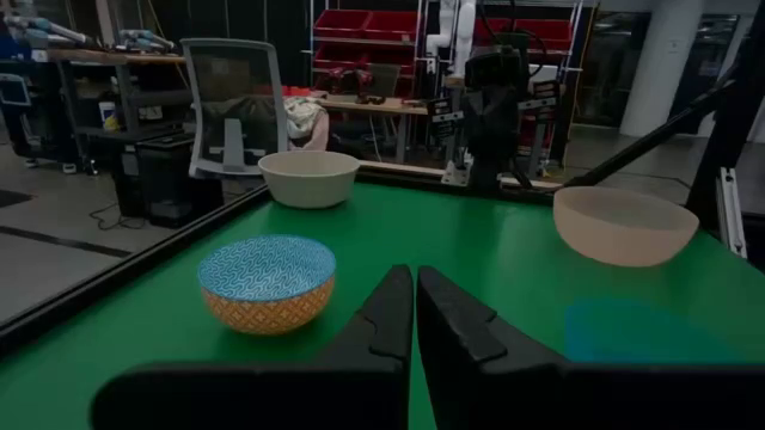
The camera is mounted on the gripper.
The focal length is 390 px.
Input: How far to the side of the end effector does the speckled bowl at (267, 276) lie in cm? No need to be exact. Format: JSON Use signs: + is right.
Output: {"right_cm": -12}
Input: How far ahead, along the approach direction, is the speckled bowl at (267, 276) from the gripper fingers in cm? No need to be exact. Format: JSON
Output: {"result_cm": 23}
